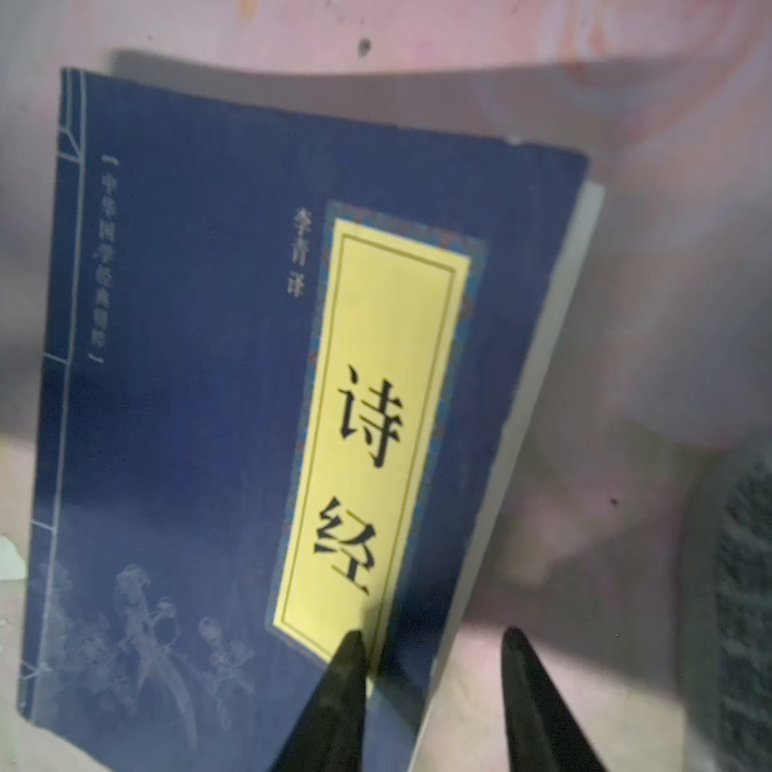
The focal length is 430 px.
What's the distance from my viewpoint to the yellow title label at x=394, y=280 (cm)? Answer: 8.2 cm.
